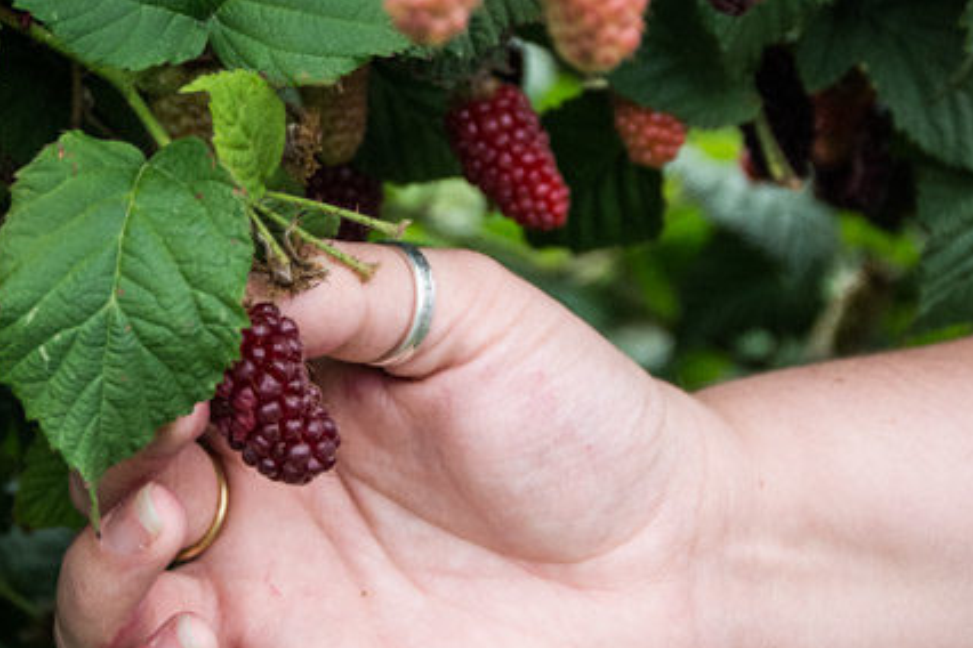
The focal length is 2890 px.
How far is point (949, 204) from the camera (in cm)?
55.9
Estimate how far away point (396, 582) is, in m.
0.55
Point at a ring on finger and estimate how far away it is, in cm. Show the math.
Pixel: (213, 521)
Endpoints: (181, 567), (224, 468)
Size in pixels = sqrt((224 - 181)**2 + (567 - 468)**2) = 108 px
True size ~ 2.0 cm
Distance from the camera = focal length * true size / size in pixels = 2890 * 2.0 / 108 = 53.5 cm
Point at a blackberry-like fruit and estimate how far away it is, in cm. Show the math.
Pixel: (275, 402)
Endpoints: (252, 306), (293, 480)
Size in pixels = sqrt((293 - 252)**2 + (480 - 306)**2) = 179 px
True size ~ 2.7 cm
Distance from the camera = focal length * true size / size in pixels = 2890 * 2.7 / 179 = 43.6 cm
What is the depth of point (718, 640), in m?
0.57
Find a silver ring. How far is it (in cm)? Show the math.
Pixel: (419, 304)
Endpoints: (405, 359), (421, 247)
Size in pixels = sqrt((421 - 405)**2 + (359 - 247)**2) = 113 px
True size ~ 1.9 cm
Distance from the camera = focal length * true size / size in pixels = 2890 * 1.9 / 113 = 48.6 cm
